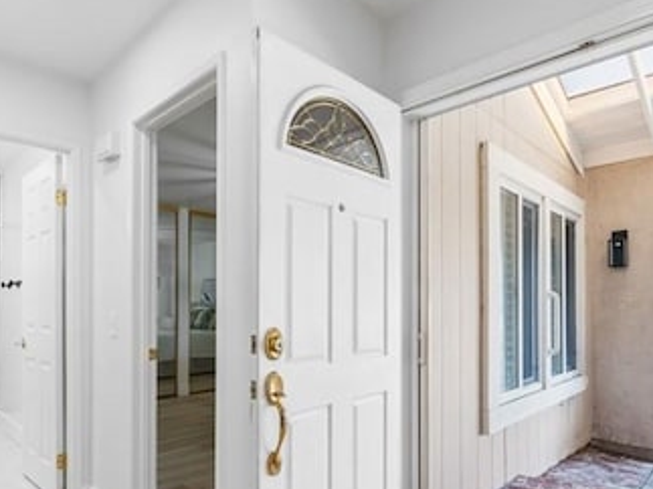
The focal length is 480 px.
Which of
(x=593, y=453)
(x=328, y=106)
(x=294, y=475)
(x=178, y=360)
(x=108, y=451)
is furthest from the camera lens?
(x=178, y=360)

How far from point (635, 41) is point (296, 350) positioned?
1.53 m

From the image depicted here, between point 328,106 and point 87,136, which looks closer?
point 328,106

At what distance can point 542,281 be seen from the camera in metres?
3.58

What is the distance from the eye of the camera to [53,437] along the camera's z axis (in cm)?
279

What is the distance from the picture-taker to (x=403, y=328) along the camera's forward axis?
2.20m

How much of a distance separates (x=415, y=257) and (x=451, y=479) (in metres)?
1.34

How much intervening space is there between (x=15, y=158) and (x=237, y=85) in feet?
12.1

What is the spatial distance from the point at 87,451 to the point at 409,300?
6.82 feet

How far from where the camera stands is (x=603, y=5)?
1.68m

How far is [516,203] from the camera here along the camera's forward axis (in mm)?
3400

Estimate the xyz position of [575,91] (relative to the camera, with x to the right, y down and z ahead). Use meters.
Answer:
(2.11, -1.24, 4.13)

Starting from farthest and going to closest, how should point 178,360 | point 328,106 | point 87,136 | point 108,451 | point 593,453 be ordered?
point 178,360
point 593,453
point 87,136
point 108,451
point 328,106

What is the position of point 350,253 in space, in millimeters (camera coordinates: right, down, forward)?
(104, 52, 1896)

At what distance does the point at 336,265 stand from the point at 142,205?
4.07ft

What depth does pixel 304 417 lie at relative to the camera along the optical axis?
1.64 metres

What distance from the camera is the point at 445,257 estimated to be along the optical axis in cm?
270

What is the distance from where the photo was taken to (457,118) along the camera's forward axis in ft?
9.36

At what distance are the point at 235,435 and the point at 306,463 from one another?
276 millimetres

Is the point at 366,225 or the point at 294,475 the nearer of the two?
the point at 294,475

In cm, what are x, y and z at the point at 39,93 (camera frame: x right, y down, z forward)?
(-159, -81, 289)

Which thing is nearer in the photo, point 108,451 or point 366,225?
point 366,225

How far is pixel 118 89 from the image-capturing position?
9.03ft
